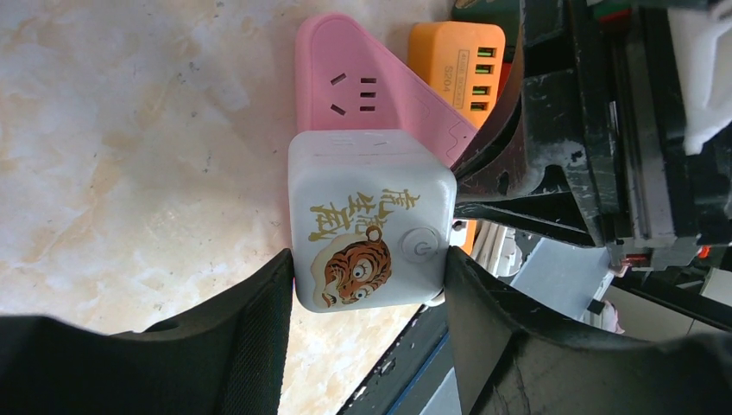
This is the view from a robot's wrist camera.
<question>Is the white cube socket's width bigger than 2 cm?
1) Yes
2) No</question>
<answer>1) Yes</answer>
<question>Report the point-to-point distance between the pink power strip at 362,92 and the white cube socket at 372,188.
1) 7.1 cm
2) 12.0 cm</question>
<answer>1) 7.1 cm</answer>
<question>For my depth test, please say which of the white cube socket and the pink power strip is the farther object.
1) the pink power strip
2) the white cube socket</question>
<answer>1) the pink power strip</answer>
